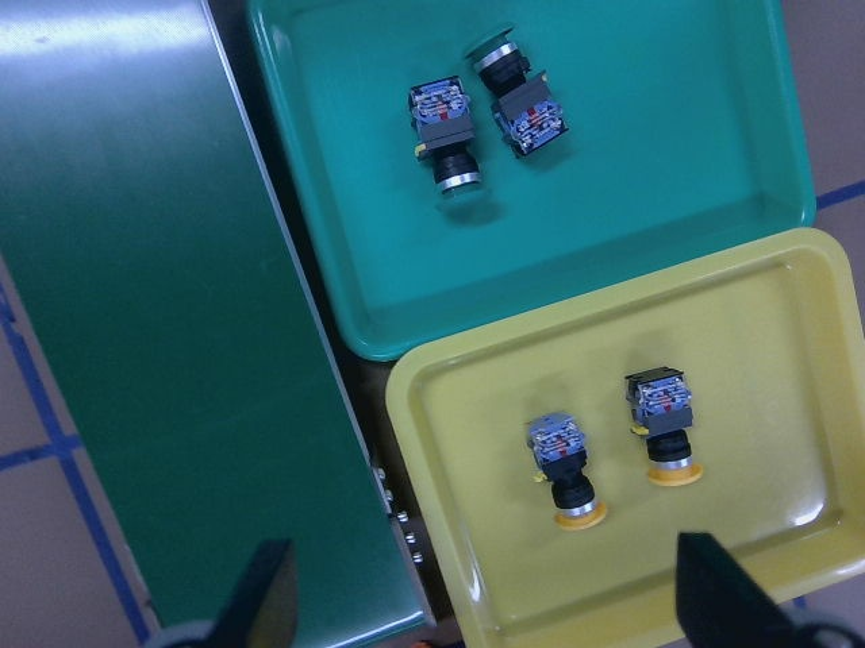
how much do we translate the arm in the plane at right angles to the fingers to target the yellow tray near (758, 317)
=> right 225 mm, up 35 mm
Let me know the depth of the yellow tray near (758, 317).
=> approx. 459 mm
